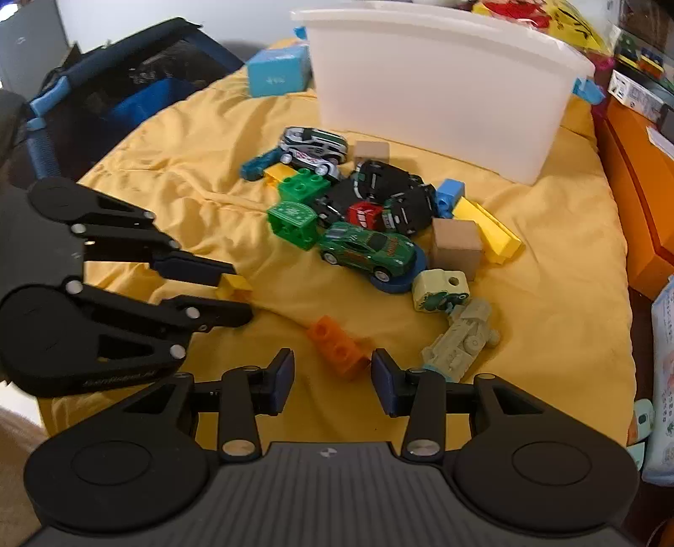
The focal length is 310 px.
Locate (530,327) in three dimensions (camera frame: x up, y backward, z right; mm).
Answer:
(-28, -164, 121)

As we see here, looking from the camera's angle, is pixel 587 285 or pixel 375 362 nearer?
pixel 375 362

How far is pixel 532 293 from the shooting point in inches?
6.98

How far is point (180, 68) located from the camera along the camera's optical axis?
82.6 cm

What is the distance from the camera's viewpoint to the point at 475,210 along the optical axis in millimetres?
194

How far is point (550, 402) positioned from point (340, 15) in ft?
1.034

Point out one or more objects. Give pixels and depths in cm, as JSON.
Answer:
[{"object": "yellow block", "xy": [234, 288], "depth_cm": 18.3}, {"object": "pale green toy car", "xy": [458, 341], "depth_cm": 15.4}, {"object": "pale block", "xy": [438, 290], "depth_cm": 16.7}, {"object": "orange block", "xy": [341, 346], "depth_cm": 16.0}]

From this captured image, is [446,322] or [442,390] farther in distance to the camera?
[446,322]

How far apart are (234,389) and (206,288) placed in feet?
0.432

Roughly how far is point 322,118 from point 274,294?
0.731 ft

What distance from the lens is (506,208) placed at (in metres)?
0.225

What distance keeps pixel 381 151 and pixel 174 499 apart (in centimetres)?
25.6

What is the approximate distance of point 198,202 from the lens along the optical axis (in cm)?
25.6

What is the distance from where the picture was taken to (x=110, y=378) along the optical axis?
0.304 ft

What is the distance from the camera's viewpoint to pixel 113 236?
0.443 feet

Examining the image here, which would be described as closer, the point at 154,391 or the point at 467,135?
the point at 154,391

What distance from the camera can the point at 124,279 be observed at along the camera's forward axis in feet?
0.657

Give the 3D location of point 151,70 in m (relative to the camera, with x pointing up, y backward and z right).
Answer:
(0.759, -0.785, -0.651)
